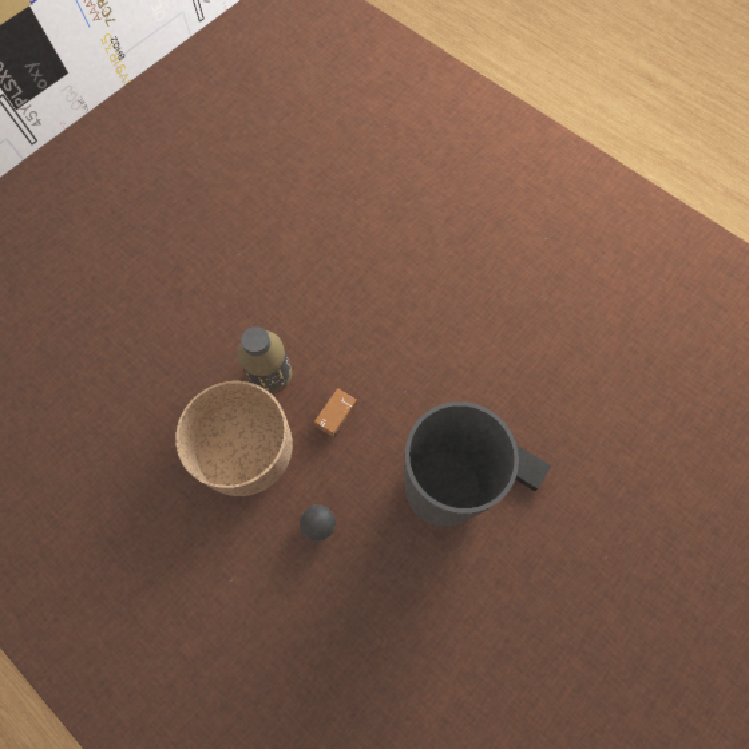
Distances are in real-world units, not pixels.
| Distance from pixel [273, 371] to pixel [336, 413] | 3.6 inches |
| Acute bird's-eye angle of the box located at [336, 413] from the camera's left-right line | 58° |
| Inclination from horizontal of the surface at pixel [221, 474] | 0° |
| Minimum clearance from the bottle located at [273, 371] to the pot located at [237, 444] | 0.4 inches |
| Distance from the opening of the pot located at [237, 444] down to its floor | 2.5 inches |
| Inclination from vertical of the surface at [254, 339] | 90° |
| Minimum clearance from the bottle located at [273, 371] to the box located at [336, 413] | 2.3 inches |
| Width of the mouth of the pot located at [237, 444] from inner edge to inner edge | 4.6 inches |
